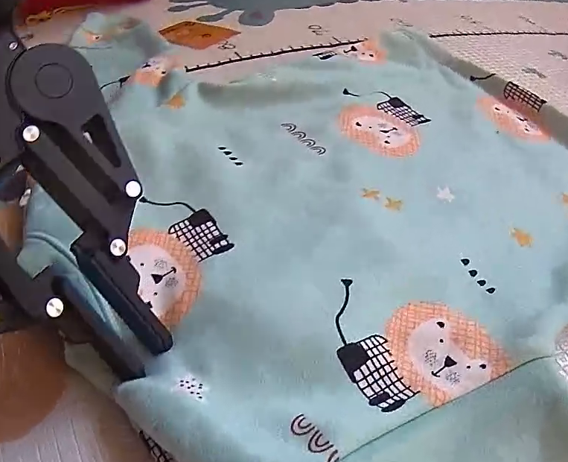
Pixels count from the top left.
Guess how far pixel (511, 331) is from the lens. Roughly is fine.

Roughly 0.23 m from the viewpoint.

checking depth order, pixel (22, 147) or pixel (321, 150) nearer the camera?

Closer: pixel (22, 147)

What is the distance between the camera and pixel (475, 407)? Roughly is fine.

It's about 0.20 m away.

